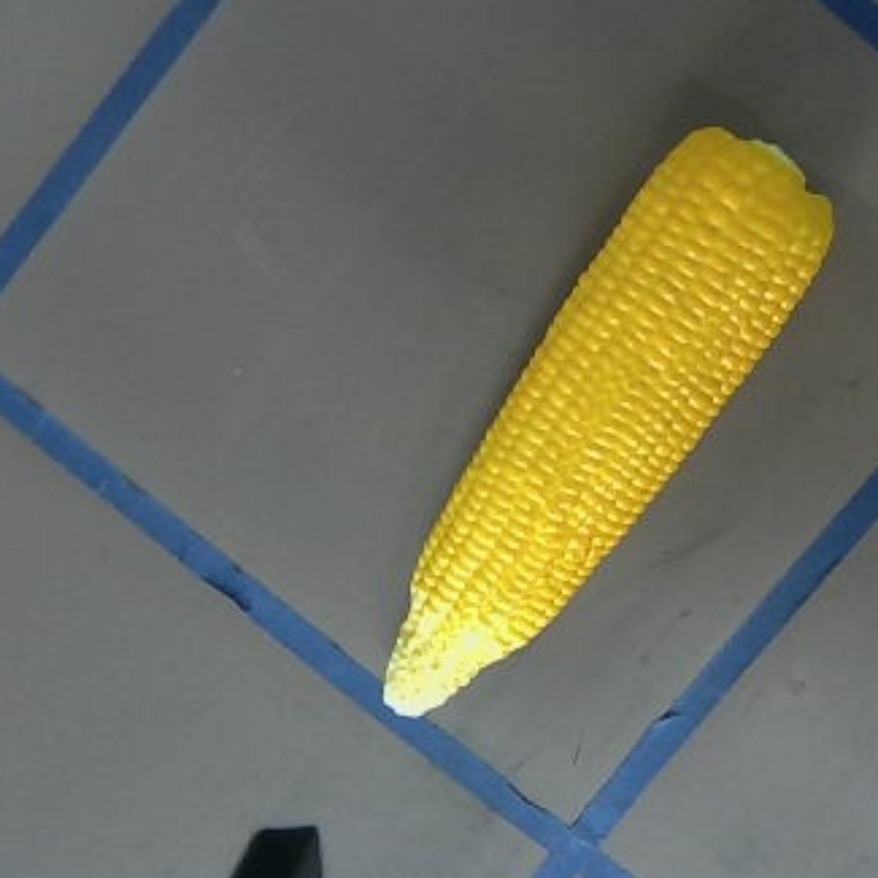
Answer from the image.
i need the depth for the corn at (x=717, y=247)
31.1 cm

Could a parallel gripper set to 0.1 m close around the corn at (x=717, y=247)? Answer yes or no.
yes

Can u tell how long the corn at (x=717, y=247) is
18.1 cm

